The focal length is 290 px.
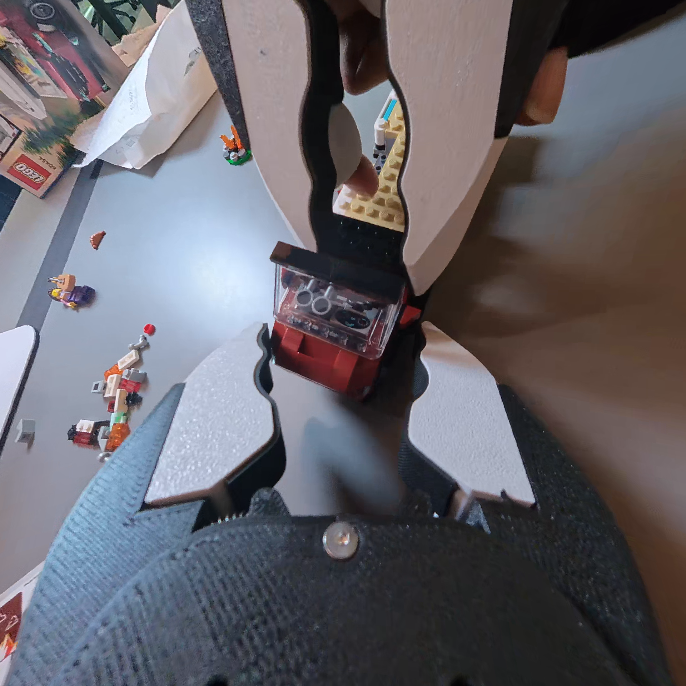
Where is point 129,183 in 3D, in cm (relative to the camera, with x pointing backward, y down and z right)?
(-32.0, -17.7, -23.8)

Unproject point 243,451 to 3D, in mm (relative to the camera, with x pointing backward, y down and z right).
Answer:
(-69, 26, -24)

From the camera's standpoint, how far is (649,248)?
127 mm

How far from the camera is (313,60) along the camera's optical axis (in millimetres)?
79

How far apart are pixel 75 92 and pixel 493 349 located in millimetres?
586

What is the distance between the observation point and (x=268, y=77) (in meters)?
0.08

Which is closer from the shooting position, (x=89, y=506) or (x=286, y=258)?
(x=89, y=506)

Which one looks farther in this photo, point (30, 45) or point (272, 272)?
point (30, 45)

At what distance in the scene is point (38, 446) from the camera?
222 millimetres

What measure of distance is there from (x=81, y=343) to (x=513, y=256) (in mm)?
333

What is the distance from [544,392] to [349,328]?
0.09 metres

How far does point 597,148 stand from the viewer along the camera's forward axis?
0.495ft

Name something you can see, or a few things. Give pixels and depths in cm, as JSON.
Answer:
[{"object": "red hood", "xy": [326, 356], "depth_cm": 11.6}]

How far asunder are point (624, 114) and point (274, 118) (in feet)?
0.62

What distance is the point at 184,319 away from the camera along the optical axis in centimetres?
21.6

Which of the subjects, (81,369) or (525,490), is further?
(81,369)

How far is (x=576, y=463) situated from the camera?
11.2cm

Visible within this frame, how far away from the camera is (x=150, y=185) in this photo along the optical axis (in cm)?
30.2
